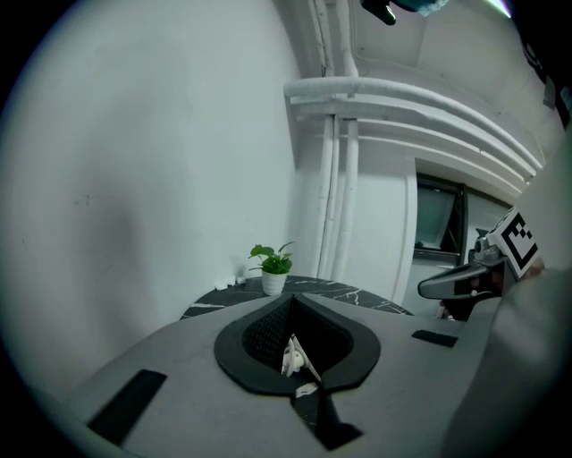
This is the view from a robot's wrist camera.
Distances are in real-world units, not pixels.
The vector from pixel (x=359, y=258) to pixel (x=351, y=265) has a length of 0.083 m.
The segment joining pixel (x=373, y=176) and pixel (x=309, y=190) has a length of 0.568 m.
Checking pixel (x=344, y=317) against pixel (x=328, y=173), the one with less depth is pixel (x=344, y=317).
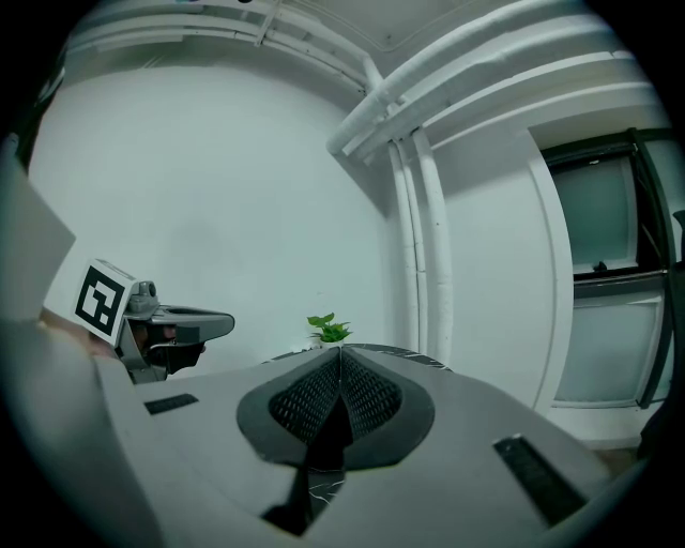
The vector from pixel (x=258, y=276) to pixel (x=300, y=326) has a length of 0.325 m.
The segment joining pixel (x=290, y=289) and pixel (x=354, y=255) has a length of 0.465 m.
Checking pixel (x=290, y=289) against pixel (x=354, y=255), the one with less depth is pixel (x=290, y=289).
